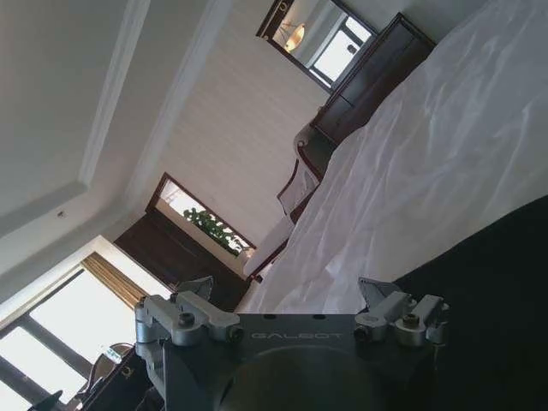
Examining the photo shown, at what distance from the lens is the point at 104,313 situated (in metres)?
5.018

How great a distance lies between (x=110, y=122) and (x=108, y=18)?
106.2 cm

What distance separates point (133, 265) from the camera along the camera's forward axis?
475.7cm

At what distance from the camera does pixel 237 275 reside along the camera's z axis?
5299mm

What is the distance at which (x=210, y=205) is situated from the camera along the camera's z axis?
478.4cm

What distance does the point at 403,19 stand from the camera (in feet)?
8.393

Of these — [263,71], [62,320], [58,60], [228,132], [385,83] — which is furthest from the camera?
[62,320]

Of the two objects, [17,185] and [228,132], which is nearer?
[17,185]

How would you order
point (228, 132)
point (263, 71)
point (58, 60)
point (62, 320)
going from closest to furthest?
point (58, 60) → point (263, 71) → point (228, 132) → point (62, 320)

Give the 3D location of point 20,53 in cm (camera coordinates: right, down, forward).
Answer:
(-164.2, -102.1, 219.9)

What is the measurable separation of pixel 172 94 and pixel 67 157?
1399mm

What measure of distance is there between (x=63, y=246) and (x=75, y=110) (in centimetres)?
214.7

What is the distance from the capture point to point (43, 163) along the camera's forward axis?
3.193m

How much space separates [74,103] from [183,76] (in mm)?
1359

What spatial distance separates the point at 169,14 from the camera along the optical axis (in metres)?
3.025

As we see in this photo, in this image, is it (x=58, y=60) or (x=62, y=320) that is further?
(x=62, y=320)

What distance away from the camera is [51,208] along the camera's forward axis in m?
3.630

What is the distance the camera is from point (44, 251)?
4203mm

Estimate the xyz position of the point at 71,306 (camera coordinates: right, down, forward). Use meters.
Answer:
(-2.909, 1.455, 4.886)

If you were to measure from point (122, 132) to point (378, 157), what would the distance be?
3.669 metres

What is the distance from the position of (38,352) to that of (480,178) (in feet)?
18.462

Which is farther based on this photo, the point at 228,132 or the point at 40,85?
the point at 228,132

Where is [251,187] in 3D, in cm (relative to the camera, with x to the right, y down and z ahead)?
(-24.2, -26.2, 439.7)
